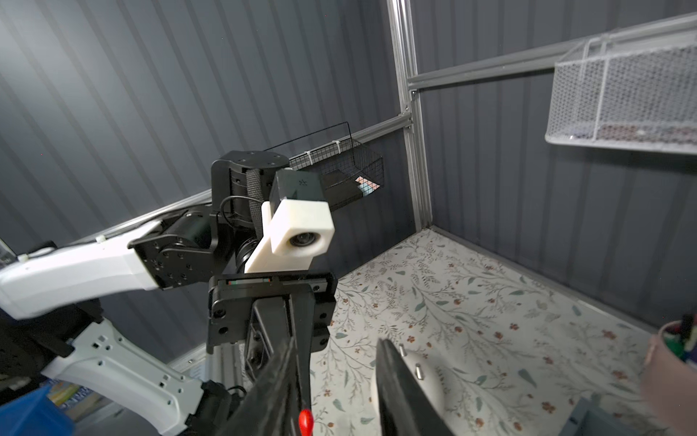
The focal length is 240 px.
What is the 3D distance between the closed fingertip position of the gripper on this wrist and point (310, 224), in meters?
0.066

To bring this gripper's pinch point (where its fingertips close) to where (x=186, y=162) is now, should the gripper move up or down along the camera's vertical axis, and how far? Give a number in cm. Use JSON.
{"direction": "up", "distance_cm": 16.1}

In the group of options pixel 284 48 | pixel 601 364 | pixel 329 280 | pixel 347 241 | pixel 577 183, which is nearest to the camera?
pixel 329 280

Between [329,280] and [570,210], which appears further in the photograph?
[570,210]

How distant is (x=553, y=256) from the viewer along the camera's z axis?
1.894ft

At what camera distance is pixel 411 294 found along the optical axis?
66.3 cm

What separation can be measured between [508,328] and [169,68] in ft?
2.861

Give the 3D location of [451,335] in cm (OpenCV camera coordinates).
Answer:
(25.1, 25.0, 53.7)

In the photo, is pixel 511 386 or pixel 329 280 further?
pixel 511 386

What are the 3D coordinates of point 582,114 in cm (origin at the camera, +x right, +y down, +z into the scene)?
(36.9, -13.8, 36.7)

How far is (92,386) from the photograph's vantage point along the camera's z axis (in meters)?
0.314

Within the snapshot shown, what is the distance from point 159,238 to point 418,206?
30.88 inches

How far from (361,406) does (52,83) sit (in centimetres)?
79.6

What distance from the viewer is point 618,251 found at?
46.9 centimetres

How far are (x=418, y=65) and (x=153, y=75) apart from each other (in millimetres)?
656

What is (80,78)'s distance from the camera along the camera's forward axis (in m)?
0.453

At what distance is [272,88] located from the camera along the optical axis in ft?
1.948

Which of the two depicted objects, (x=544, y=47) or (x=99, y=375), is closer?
(x=99, y=375)

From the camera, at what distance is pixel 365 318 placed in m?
0.637

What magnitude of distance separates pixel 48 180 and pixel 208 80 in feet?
1.169

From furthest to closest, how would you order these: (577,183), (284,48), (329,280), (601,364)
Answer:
1. (284,48)
2. (577,183)
3. (601,364)
4. (329,280)

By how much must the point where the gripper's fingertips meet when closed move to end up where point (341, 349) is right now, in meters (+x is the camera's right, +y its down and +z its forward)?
(0.008, 0.250, 0.484)

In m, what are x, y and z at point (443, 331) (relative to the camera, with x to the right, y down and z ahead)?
(0.239, 0.247, 0.550)

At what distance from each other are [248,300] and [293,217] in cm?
7.3

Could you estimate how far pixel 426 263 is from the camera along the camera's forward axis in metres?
0.752

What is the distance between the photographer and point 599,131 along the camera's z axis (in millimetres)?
357

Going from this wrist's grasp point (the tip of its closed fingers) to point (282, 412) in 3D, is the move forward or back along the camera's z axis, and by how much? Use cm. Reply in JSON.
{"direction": "back", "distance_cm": 3.4}
